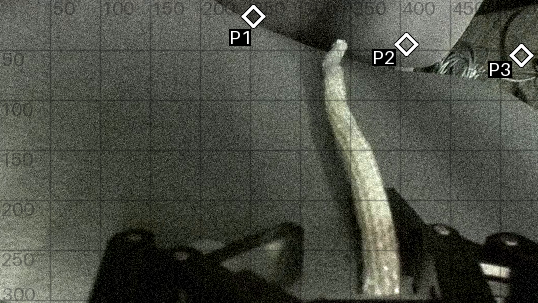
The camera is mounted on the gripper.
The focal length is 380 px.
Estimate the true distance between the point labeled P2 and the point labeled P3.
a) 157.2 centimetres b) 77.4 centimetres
b
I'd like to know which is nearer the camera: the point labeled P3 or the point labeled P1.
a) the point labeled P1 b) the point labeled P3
a
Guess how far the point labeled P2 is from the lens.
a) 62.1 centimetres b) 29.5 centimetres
a
